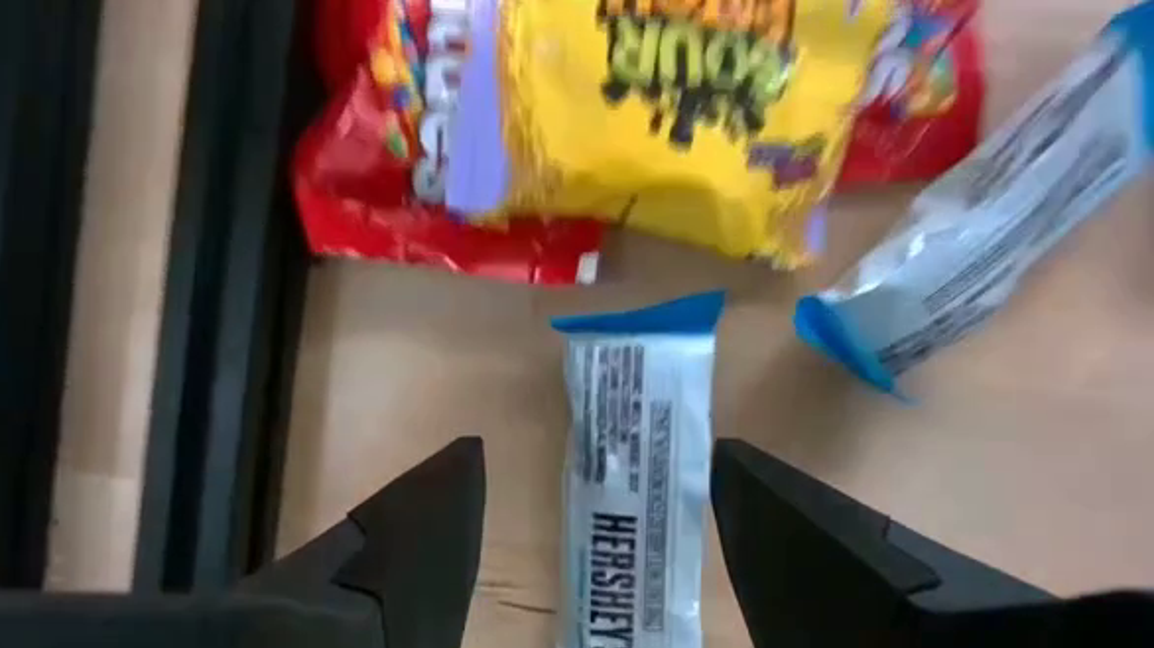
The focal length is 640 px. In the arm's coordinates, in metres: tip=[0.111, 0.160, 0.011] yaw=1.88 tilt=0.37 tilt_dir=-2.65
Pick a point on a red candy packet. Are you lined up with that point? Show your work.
Red candy packet: pixel (918, 127)
Where the gripper would land: (605, 461)
Error right in the image: about 0.061 m
Error up in the image: about 0.064 m
Image right, in the arm's axes = (cos(yaw), sin(yaw)) = (cos(1.88), sin(1.88)) = (-0.304, 0.953)
Image up, in the arm's axes = (-sin(yaw), cos(yaw)) = (-0.953, -0.304)
Move = error right * image right + error up * image up = 0.061 * (-0.304, 0.953) + 0.064 * (-0.953, -0.304) = (-0.080, 0.039) m
Goal = tip + move = (0.111, 0.160) + (-0.080, 0.039) = (0.031, 0.199) m
Distance to move = sqrt((-0.080)^2 + 0.039^2) = 0.089 m
Lined up (within 0.02 m)? 0.089 >= 0.02, so no
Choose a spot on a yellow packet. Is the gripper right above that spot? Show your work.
Yellow packet: pixel (682, 97)
Where the gripper would land: (605, 461)
Error right in the image: about 0.013 m
Error up in the image: about 0.065 m
Image right, in the arm's axes = (cos(yaw), sin(yaw)) = (cos(1.88), sin(1.88)) = (-0.304, 0.953)
Image up, in the arm's axes = (-sin(yaw), cos(yaw)) = (-0.953, -0.304)
Move = error right * image right + error up * image up = 0.013 * (-0.304, 0.953) + 0.065 * (-0.953, -0.304) = (-0.066, -0.007) m
Goal = tip + move = (0.111, 0.160) + (-0.066, -0.007) = (0.045, 0.153) m
Distance to move = sqrt((-0.066)^2 + (-0.007)^2) = 0.066 m
Lined up (within 0.02 m)? 0.066 >= 0.02, so no
